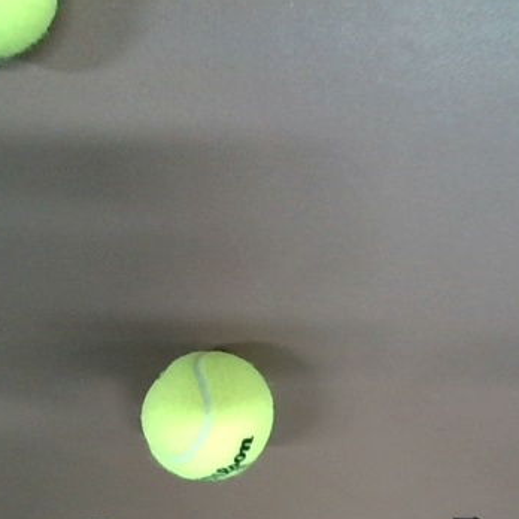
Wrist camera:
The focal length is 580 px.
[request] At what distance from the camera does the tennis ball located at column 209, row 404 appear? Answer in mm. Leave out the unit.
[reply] 276
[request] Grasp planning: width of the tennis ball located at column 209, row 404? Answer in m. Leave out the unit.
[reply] 0.065
